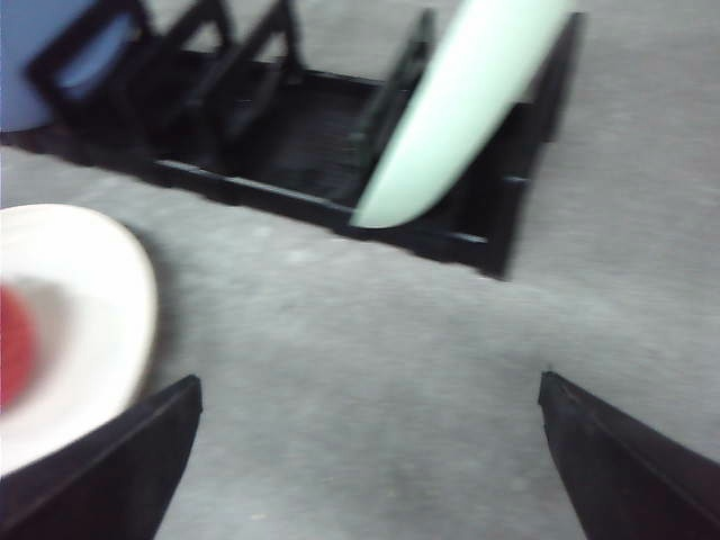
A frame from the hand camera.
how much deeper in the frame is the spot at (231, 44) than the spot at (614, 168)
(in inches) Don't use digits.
two inches

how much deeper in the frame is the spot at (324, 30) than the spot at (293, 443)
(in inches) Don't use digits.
seven inches

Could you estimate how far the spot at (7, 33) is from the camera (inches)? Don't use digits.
eleven inches

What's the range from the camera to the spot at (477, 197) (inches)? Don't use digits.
ten inches

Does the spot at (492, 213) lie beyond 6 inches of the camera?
yep

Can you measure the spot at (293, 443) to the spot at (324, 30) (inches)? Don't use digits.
thirteen inches

